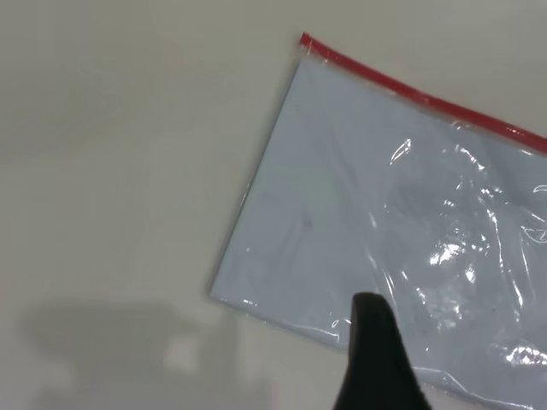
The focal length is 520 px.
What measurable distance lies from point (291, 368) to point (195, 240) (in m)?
0.119

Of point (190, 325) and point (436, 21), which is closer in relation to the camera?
point (190, 325)

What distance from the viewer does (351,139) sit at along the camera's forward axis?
1.448 feet

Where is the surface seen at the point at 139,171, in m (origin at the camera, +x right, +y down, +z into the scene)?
(-0.105, -0.030, 0.396)

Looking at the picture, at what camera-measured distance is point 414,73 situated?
1.545 feet

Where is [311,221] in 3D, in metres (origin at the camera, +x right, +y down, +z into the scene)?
(0.026, 0.008, 0.417)

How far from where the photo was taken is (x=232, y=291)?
0.390 m

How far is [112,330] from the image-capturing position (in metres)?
0.365

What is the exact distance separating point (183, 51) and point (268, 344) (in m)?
0.243

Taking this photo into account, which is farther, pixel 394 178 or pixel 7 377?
pixel 394 178

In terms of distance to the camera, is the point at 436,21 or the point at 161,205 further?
the point at 436,21

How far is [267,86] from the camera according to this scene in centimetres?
43.8

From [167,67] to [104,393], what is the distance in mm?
248

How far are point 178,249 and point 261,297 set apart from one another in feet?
0.237

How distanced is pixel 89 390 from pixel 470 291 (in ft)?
0.985

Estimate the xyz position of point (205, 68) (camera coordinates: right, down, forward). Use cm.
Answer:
(-6.0, -11.7, 42.9)

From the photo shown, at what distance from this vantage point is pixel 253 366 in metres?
0.382

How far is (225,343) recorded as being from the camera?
1.250 feet

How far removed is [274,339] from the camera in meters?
0.390

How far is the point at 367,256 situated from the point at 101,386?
0.711 ft

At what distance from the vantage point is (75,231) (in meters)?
0.375
